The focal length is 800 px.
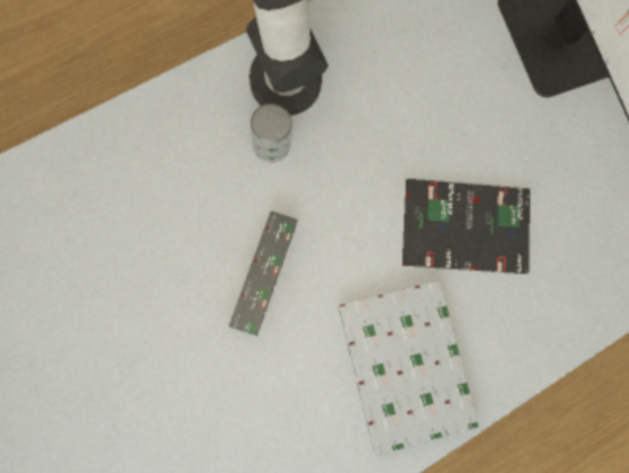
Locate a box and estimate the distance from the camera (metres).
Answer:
(407, 367), 1.293 metres

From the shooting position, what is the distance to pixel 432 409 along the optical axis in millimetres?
1284

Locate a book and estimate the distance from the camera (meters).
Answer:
(467, 226), 1.359 meters

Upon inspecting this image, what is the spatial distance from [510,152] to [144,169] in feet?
2.079

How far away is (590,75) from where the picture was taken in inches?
56.03

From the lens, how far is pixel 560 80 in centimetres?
141.8

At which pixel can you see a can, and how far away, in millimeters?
(271, 132), 1256 millimeters

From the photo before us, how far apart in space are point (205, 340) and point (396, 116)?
1.645ft

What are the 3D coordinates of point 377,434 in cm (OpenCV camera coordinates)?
(10.1, 31.2, 127.3)

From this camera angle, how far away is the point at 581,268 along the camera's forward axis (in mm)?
1370

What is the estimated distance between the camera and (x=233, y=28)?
6.748ft

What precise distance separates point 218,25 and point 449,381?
1.182 meters

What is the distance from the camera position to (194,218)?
1350mm

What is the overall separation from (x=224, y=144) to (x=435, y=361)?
0.506m

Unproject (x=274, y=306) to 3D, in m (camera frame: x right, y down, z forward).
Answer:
(-0.065, 0.114, 1.332)

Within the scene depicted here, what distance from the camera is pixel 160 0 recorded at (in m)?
2.059

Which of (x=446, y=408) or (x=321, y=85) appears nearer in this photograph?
(x=446, y=408)

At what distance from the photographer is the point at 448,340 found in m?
1.304
